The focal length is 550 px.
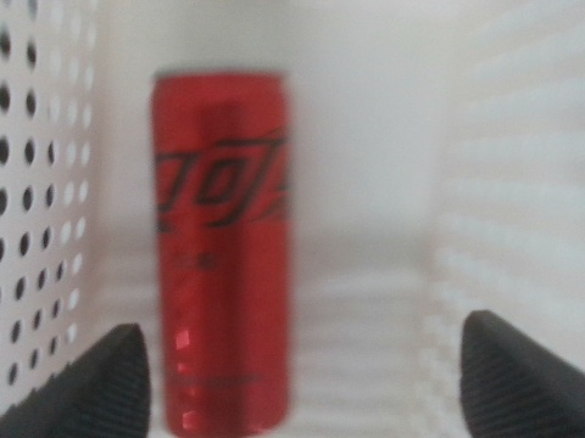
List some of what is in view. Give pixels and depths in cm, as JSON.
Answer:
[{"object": "red can", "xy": [222, 243], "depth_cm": 19.5}]

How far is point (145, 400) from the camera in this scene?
0.116 metres

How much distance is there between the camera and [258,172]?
0.645 ft

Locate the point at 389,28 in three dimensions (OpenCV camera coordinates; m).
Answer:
(0.041, -0.081, 0.235)

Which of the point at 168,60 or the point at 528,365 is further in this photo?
the point at 168,60

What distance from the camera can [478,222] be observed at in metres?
0.254

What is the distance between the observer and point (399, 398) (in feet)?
0.840

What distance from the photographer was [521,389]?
9.3 cm

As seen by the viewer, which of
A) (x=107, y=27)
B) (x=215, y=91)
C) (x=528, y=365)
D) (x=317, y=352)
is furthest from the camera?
(x=317, y=352)

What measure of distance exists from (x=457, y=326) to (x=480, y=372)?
15.2 cm

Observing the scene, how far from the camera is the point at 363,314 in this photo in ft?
0.819

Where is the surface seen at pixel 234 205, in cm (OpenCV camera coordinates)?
(-2.0, -0.5, 19.4)

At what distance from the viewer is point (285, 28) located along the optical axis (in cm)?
22.9

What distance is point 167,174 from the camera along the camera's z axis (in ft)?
0.636

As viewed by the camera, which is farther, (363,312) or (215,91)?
(363,312)

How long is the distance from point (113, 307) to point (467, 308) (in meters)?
0.161

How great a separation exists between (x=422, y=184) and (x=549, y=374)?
16.4 centimetres

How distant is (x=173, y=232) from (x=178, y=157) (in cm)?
2.7
